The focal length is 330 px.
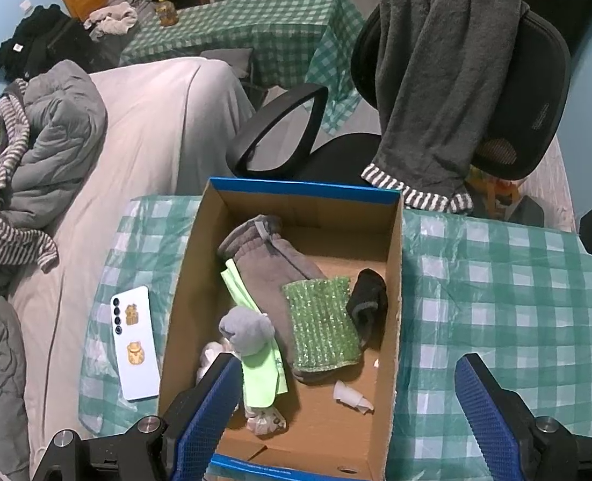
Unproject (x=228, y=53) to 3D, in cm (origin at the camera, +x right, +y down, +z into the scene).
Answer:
(-35.0, -88.9, 137.2)

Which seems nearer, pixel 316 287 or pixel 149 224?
pixel 316 287

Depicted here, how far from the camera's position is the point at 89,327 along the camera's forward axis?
0.444 metres

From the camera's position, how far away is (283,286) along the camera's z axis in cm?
38.7

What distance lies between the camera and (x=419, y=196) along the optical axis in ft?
2.230

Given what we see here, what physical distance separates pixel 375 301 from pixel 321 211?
13.6 cm

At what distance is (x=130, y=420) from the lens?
0.381 m

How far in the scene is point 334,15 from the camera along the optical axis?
131.0cm

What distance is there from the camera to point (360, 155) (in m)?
0.773

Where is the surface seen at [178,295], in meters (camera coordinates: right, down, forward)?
(-0.127, 0.056, 0.335)

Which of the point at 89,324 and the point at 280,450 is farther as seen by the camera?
the point at 89,324

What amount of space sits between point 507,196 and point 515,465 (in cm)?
101.1

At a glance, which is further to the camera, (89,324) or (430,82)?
(430,82)

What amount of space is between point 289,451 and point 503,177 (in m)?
0.660

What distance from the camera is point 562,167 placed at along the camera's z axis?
763mm

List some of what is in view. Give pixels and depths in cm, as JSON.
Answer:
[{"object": "lime green cloth", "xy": [257, 379], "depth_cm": 33.9}, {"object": "grey garment", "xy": [446, 84], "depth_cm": 55.1}, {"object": "green knitted cloth", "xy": [319, 325], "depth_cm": 36.1}, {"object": "grey glove", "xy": [273, 260], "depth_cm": 39.6}, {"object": "black sock", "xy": [368, 301], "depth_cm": 32.5}, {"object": "grey sock ball", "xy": [244, 328], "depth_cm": 32.6}]

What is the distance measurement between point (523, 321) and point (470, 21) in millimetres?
528

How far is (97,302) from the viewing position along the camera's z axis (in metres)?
0.460
